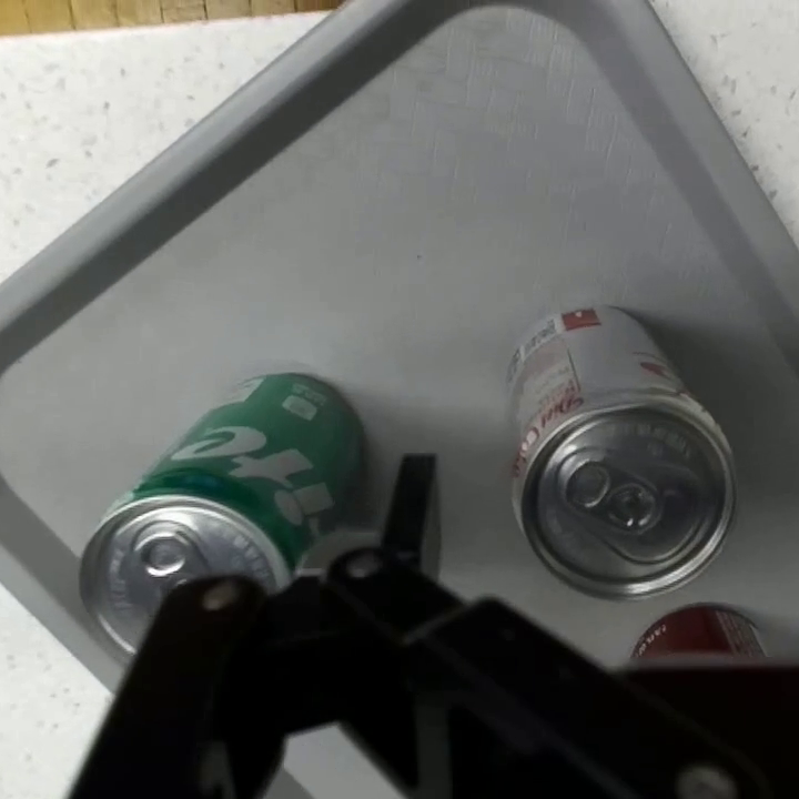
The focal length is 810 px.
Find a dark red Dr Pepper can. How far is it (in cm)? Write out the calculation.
Position in the image: (700, 633)
Edge pixels: (645, 632), (756, 631)
Apparent span = sqrt((756 - 645)^2 + (632 - 631)^2) = 111 px
True span ≈ 4.2 cm
Depth = focal length * true span / apparent span = 810 * 4.2 / 111 = 30.6 cm
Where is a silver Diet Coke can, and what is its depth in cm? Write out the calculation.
Position in the image: (597, 372)
Edge pixels: (515, 455), (729, 449)
Apparent span = sqrt((729 - 515)^2 + (455 - 449)^2) = 214 px
True span ≈ 5.2 cm
Depth = focal length * true span / apparent span = 810 * 5.2 / 214 = 19.7 cm
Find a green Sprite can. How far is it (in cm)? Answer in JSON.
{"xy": [276, 443], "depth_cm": 23.6}
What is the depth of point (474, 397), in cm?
30.0
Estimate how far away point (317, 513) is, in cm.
23.2
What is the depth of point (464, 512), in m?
0.313
